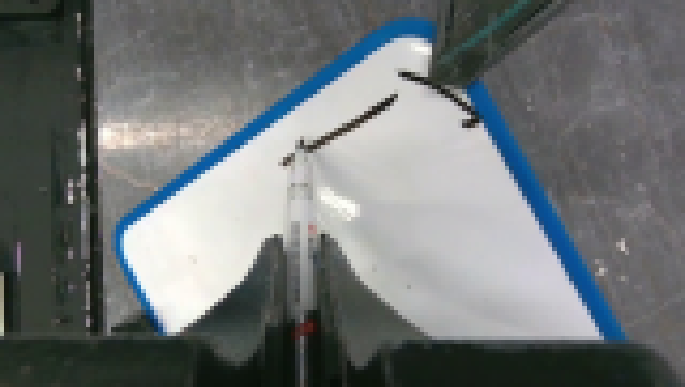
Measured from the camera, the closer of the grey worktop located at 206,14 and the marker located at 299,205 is the marker.
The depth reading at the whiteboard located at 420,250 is 0.187 m.
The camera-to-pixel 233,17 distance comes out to 0.316 m.
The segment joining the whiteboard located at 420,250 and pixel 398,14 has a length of 0.211 m.
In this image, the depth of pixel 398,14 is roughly 0.339 m.
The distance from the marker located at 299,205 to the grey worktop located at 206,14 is 0.211 m.
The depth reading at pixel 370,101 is 0.180 m.
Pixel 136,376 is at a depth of 0.031 m.
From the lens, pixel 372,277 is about 0.198 m away.
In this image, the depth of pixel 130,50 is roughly 0.300 m.
